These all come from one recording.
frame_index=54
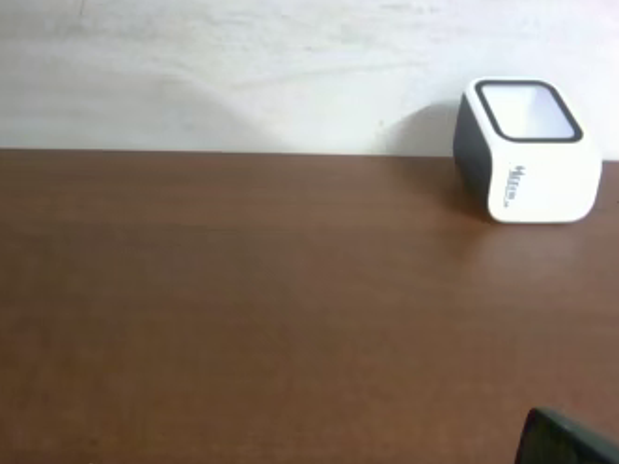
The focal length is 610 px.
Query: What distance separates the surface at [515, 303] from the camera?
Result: ~436 millimetres
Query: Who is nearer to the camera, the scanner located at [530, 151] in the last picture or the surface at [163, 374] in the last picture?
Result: The surface at [163, 374] in the last picture
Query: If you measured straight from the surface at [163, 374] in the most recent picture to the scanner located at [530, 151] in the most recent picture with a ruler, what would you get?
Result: ~343 millimetres
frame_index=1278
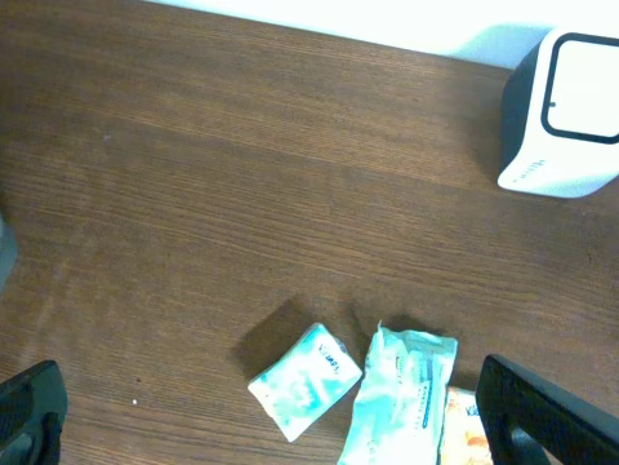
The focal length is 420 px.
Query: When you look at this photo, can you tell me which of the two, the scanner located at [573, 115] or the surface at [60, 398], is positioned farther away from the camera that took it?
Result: The scanner located at [573, 115]
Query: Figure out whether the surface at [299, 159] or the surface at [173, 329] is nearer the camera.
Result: The surface at [173, 329]
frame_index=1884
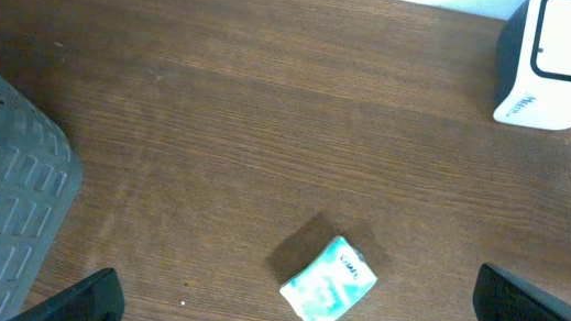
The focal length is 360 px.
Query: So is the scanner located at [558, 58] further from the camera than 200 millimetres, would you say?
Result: Yes
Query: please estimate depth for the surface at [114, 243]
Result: ~357 millimetres
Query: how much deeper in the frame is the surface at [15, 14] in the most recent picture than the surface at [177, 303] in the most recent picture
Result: ~96 millimetres
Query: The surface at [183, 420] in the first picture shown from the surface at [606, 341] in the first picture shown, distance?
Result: ~271 millimetres
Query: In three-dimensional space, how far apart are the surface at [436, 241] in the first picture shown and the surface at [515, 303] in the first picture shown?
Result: ~86 millimetres
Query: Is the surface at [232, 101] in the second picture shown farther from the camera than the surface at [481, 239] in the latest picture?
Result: Yes
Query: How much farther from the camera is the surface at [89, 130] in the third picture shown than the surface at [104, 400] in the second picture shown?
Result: 71 millimetres
